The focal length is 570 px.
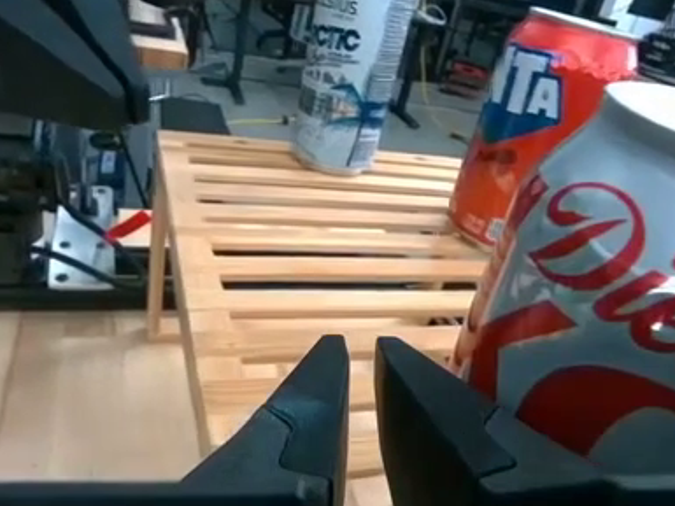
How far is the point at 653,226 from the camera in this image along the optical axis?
0.253 ft

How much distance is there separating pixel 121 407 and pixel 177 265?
18.1cm

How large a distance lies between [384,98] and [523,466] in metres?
0.326

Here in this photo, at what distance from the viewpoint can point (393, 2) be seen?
1.077ft

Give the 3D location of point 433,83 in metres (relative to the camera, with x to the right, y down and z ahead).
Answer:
(0.865, -1.535, 5.236)

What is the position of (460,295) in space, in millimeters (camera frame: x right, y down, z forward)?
(59, 20, 277)

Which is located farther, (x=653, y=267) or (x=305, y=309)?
(x=305, y=309)

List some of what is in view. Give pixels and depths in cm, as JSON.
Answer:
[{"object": "Diet Coke can", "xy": [586, 379], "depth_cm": 7.8}]

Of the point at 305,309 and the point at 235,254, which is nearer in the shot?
the point at 305,309

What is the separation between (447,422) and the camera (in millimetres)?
71

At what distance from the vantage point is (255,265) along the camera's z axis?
0.258 m

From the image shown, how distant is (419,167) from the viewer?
0.423 m

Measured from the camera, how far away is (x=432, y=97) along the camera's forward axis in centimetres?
501.6

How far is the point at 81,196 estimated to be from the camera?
55.1cm

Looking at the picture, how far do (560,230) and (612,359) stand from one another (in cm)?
2.0

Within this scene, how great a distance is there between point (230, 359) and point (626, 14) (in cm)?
427.6

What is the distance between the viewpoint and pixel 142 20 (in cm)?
146.3

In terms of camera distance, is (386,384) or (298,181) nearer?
(386,384)
